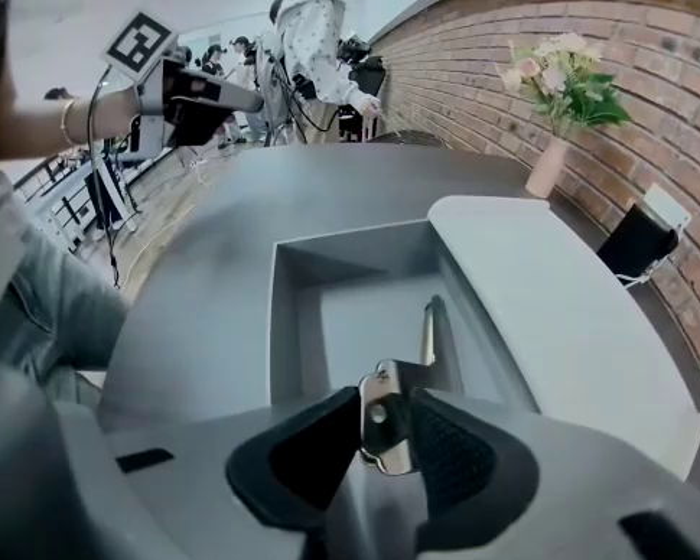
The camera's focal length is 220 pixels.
Distance from camera to the spot at (344, 136): does it exceed 1.6 m? Write 1 for yes and 0 for no.
1
Distance from camera to the container located at (292, 309): does it exceed 0.4 m? Write 1 for yes and 0 for no.
0
Distance from camera to the spot at (318, 289): does it exceed 0.4 m? Write 1 for yes and 0 for no.
0
Distance from camera to the spot at (469, 225): does it exceed 0.3 m? Write 1 for yes and 0 for no.
0
Distance from camera to the spot at (403, 326): does it exceed 0.4 m? Write 1 for yes and 0 for no.
0
Distance from camera to the spot at (234, 332): does it exceed 0.1 m? Write 1 for yes and 0 for no.
1
